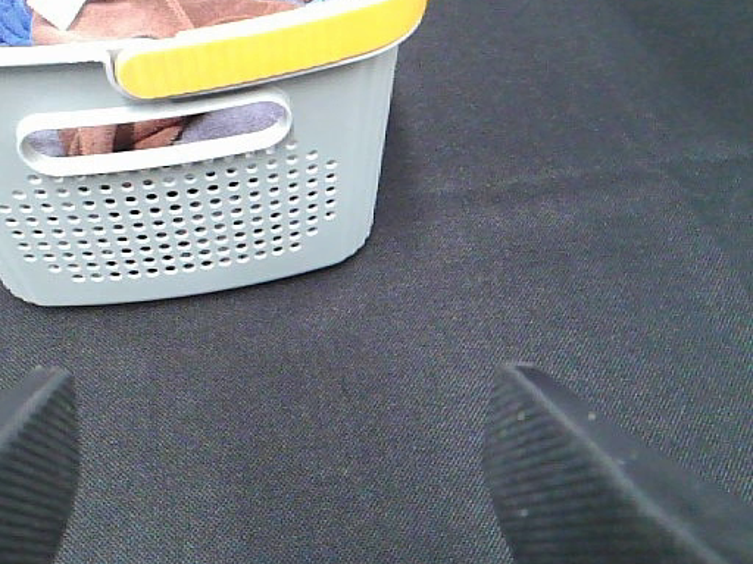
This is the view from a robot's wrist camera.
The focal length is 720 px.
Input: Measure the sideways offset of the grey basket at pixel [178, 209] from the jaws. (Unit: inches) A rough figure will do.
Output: For the grey basket at pixel [178, 209]: 2 inches to the left.
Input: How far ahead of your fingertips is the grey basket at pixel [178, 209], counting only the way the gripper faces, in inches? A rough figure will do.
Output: Roughly 10 inches ahead of the tips.
